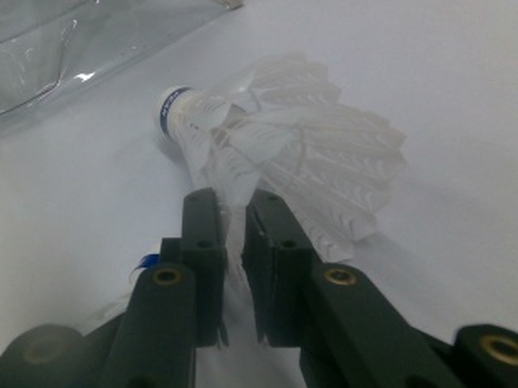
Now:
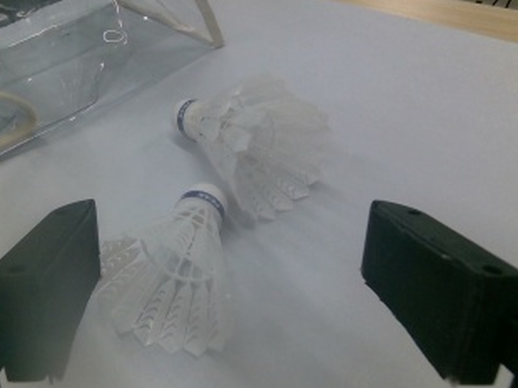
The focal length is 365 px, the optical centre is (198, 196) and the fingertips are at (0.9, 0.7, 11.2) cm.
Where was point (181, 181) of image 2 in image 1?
[161, 210]
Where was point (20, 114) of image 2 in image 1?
out of view
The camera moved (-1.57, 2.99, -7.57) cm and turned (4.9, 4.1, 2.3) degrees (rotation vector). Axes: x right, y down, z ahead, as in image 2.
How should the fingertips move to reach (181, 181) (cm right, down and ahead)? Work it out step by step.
Same point in image 1: (161, 210)
Lens distortion: small
With the camera's turn undone = (161, 210) rotated by (-4.9, -4.1, -2.3) degrees = (135, 244)
Disparity in y = 244 - 181 = 63 px
Pixels from centre = 244 - 196 = 48 px
Depth = (focal length * move down - pixels from centre * move ahead) / disparity = (365 * 2.99 - 48 * (-7.57)) / 63 = (1091.35 - (-363.36)) / 63 = 1454.71 / 63 = 23.1 cm
Right of the camera = (x - centre x) * depth / focal length = (181 - 198) * 23.1 / 365 = -1.1 cm
Down from the camera = (y - centre y) * depth / focal length = (181 - 196) * 23.1 / 365 = -0.9 cm
From the fingertips = (right, down, depth) - fingertips = (-1.1, -0.9, 23.1) - (0.9, 0.7, 11.2) = (-2.0, -1.6, 11.9) cm
Between the fingers? no
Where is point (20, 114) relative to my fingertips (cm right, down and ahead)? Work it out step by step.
Same point in image 1: out of view, so can't triangulate
Depth ≈ 27.7 cm
Right of the camera = (x - centre x) * depth / focal length = (20 - 198) * 27.7 / 365 = -13.5 cm
Down from the camera = (y - centre y) * depth / focal length = (114 - 196) * 27.7 / 365 = -6.2 cm
From the fingertips = (right, down, depth) - fingertips = (-13.5, -6.2, 27.7) - (0.9, 0.7, 11.2) = (-14.4, -6.9, 16.5) cm
Between the fingers? no
